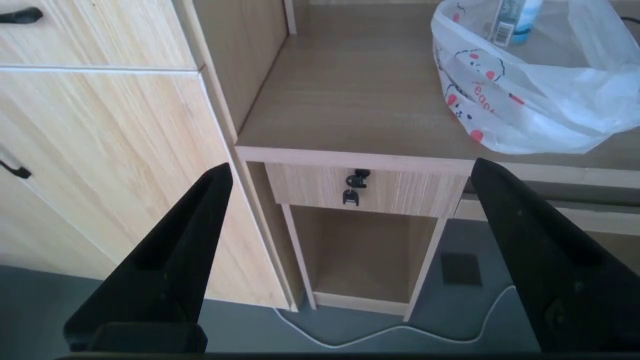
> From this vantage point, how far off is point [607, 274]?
about 7.8 cm
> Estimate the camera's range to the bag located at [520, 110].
about 36.5 cm
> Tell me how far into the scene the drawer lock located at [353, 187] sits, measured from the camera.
about 49.2 cm
